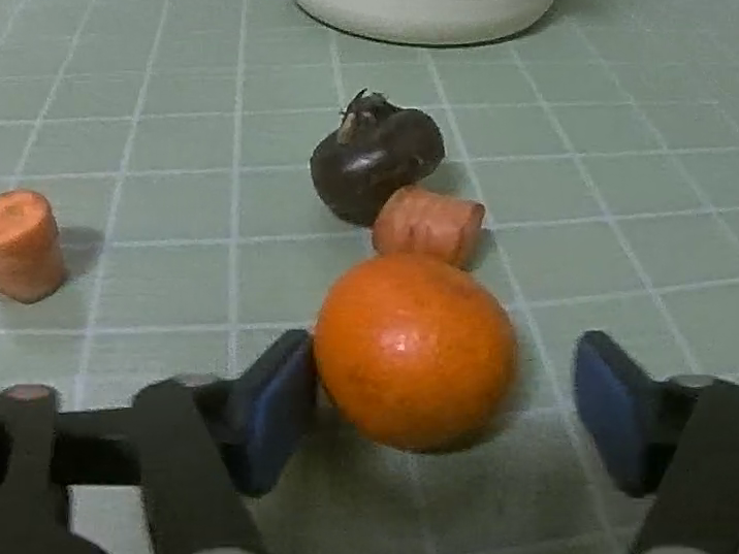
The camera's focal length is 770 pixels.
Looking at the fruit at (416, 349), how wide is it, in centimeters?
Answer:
about 3.9 cm
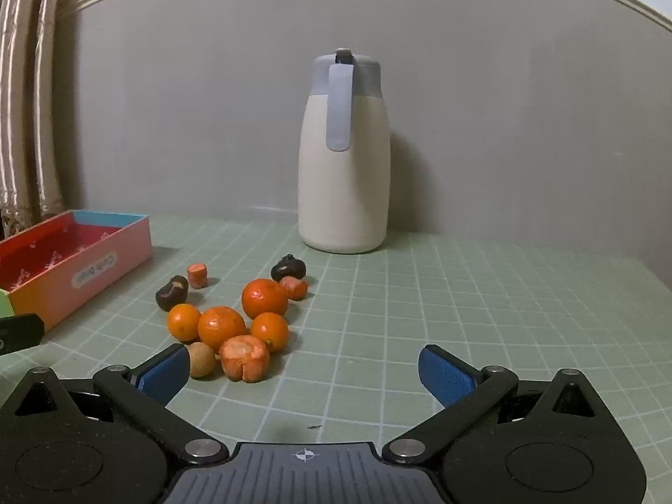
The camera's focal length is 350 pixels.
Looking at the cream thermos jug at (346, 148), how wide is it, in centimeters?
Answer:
about 11.9 cm
